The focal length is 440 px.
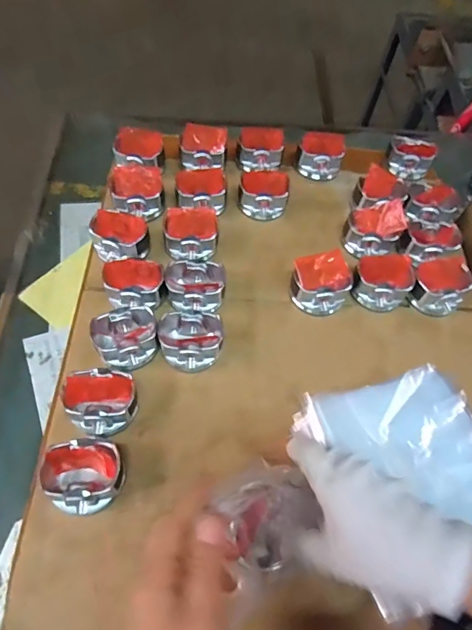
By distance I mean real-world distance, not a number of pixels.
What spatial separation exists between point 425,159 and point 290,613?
0.61 m

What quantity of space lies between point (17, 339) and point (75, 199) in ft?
0.82

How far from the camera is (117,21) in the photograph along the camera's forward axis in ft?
6.58

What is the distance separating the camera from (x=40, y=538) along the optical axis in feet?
1.31

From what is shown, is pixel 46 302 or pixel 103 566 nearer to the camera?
pixel 103 566

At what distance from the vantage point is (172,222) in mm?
570

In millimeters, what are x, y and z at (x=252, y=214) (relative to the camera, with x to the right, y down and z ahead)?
(23, -142, 626)

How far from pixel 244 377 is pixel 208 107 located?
191.7 centimetres

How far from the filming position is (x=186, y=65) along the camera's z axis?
2022 mm

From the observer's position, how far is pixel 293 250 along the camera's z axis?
60.3 centimetres

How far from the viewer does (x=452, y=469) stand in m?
0.46

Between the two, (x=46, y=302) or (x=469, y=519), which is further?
(x=46, y=302)

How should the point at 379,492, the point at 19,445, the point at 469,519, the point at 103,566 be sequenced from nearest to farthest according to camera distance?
the point at 379,492 < the point at 103,566 < the point at 469,519 < the point at 19,445

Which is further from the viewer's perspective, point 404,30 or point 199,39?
point 199,39

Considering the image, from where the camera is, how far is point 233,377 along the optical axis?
50.8 cm

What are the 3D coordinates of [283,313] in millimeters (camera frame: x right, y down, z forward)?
(59, -2, 545)

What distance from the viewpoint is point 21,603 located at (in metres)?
0.38

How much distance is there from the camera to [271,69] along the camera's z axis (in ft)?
5.97

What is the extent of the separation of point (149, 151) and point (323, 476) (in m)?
0.51

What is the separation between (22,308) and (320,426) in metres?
0.41

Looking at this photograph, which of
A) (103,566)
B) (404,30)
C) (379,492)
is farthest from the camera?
(404,30)

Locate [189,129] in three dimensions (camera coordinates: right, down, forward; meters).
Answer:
(-0.068, -0.271, 0.647)

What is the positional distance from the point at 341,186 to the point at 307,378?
329 millimetres
